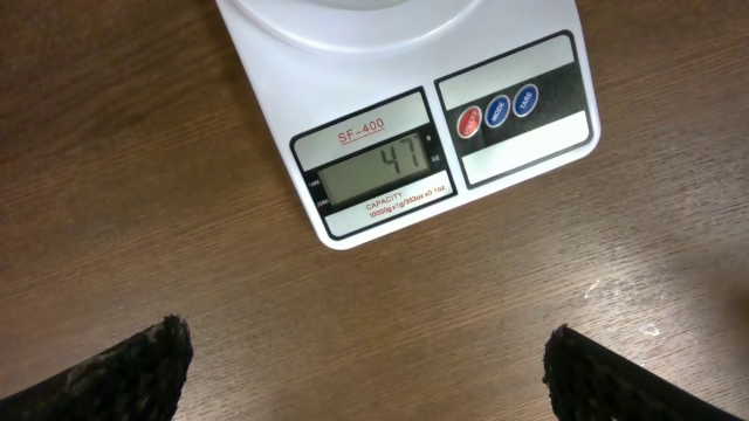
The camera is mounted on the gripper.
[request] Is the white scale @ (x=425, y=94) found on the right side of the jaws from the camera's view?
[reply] Yes
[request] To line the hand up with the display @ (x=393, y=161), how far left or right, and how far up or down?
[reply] Right: 1.0 cm, then up: 1.2 cm
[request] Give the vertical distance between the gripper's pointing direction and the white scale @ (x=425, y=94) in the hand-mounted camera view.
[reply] Up: 4.3 cm
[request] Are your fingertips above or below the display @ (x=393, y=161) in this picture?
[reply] Below
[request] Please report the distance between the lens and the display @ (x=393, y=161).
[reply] 18.6 cm
